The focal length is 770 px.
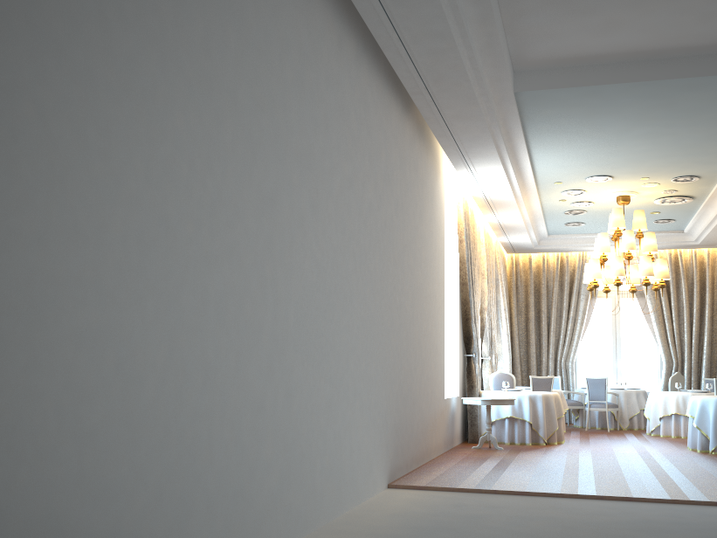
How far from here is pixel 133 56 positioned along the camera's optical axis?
3.52 metres

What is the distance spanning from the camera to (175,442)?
378 cm

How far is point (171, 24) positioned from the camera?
3859 mm

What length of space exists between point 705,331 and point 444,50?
12993mm

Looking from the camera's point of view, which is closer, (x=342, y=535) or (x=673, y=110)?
(x=342, y=535)

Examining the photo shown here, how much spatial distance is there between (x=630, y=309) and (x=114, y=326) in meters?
23.3

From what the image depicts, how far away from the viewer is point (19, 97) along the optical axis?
2.80 meters

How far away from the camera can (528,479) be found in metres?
8.37

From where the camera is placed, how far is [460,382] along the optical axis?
1271cm

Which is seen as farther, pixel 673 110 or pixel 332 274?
pixel 673 110

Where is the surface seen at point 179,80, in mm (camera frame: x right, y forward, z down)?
(-900, 3921, -946)

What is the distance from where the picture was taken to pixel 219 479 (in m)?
4.23

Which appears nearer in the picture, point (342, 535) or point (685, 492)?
point (342, 535)

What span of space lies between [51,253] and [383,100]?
557 cm

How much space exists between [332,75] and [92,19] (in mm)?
3310

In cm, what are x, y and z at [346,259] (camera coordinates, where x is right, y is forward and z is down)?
(-10, 663, -8)

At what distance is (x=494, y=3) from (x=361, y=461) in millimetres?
4269

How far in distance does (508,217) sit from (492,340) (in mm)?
2556

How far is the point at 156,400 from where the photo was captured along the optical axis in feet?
11.9

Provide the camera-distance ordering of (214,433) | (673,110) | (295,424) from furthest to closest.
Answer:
(673,110) → (295,424) → (214,433)

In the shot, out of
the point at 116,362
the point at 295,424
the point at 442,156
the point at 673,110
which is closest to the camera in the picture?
the point at 116,362

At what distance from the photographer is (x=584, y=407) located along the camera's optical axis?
16.6m

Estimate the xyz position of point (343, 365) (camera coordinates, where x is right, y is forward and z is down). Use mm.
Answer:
(-124, 6483, 810)
